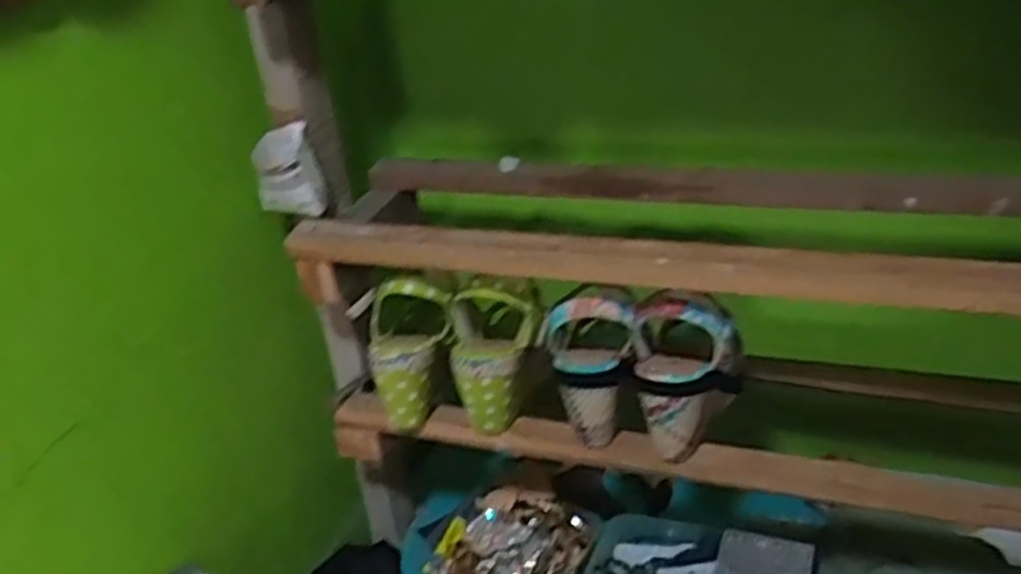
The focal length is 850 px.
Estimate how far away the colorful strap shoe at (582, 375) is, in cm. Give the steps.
Edges: (593, 283), (585, 446)
Real size parallel to the image plane ≈ 14.6 cm
Size in pixels = √((593 - 585)² + (446 - 283)²) = 163 px
Distance = focal length · real size / size in pixels = 850 · 14.6 / 163 = 76.1 cm
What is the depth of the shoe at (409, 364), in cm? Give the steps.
Edges: (420, 275), (395, 432)
Real size parallel to the image plane ≈ 14.7 cm
Size in pixels = √((420 - 395)² + (432 - 275)²) = 159 px
Distance = focal length · real size / size in pixels = 850 · 14.7 / 159 = 78.6 cm
